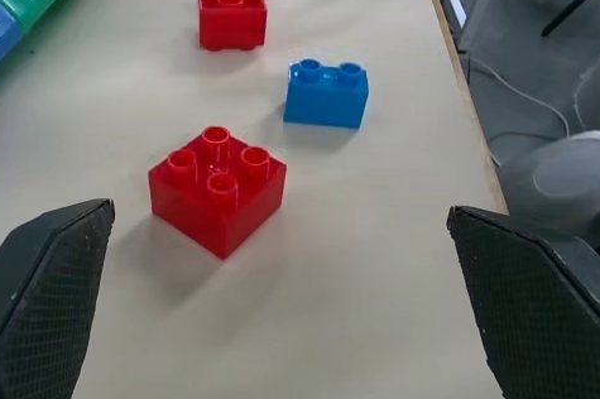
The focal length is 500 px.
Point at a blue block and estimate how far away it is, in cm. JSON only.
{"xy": [325, 95], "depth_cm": 19.7}
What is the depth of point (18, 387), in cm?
6.1
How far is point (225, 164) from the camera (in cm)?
16.0
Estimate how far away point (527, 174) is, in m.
0.39
